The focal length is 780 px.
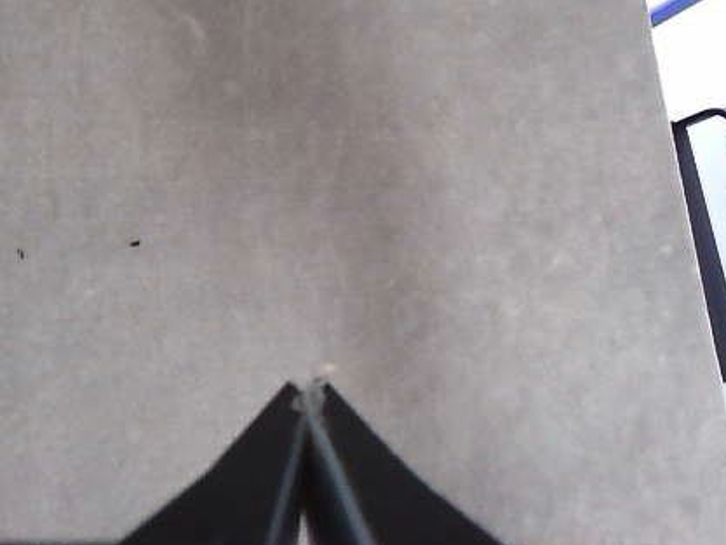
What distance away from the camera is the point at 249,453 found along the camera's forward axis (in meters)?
0.101

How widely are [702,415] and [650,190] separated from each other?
0.150 metres

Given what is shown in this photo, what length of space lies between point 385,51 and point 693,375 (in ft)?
0.952

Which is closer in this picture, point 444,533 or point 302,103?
point 444,533

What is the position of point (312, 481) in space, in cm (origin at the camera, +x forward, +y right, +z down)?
(11.2, -0.7, 3.0)

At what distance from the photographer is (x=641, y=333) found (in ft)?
1.689

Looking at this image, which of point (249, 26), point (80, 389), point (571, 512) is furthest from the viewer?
point (571, 512)

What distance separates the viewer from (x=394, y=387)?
431mm

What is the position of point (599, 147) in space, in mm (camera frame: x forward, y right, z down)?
(522, 155, -82)

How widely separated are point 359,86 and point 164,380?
20.0 centimetres

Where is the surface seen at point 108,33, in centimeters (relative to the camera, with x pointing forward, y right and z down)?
(38.9, -12.9, -12.1)

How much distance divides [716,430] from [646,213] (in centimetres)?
14.8

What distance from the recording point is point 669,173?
54.5 centimetres

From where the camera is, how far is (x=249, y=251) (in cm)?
40.5

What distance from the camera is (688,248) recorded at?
0.544 m

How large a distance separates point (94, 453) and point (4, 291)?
0.085 metres

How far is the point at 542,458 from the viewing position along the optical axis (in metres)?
0.467

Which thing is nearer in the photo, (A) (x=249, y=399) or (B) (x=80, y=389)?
(B) (x=80, y=389)

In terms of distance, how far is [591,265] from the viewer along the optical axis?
50.5 centimetres

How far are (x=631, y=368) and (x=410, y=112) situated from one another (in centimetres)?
21.3

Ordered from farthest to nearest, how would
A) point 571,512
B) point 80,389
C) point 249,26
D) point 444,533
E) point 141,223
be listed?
1. point 571,512
2. point 249,26
3. point 141,223
4. point 80,389
5. point 444,533

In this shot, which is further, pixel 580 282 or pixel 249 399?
pixel 580 282

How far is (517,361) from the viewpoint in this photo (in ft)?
1.541
